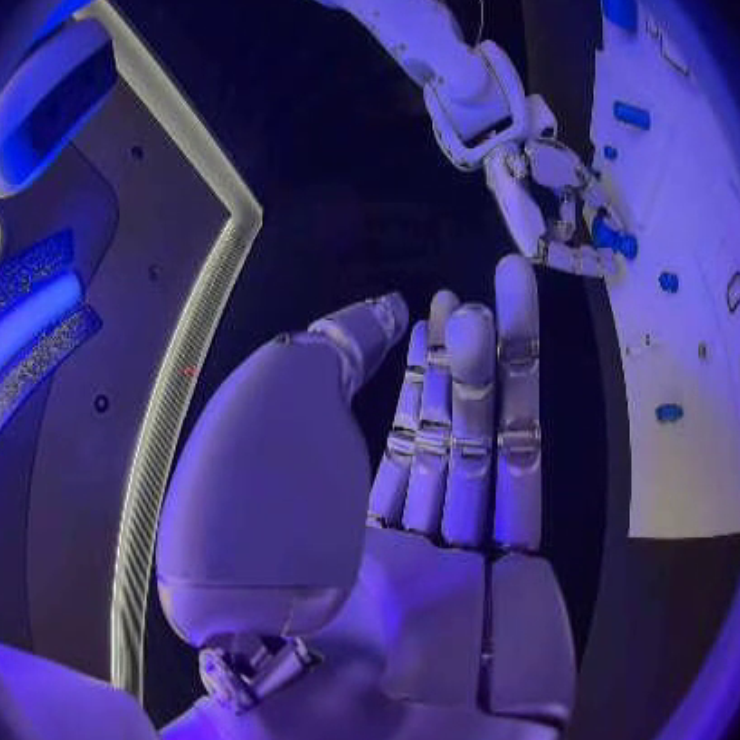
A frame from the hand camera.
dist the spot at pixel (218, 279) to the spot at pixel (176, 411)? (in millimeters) About 754 millimeters apart.
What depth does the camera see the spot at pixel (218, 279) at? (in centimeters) 144.0 centimeters, roughly.
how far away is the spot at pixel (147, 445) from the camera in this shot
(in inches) 38.8 inches.
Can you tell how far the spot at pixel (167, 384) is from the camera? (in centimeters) Approximately 113.0 centimeters.
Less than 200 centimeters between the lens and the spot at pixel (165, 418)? Yes
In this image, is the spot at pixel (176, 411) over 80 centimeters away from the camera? Yes
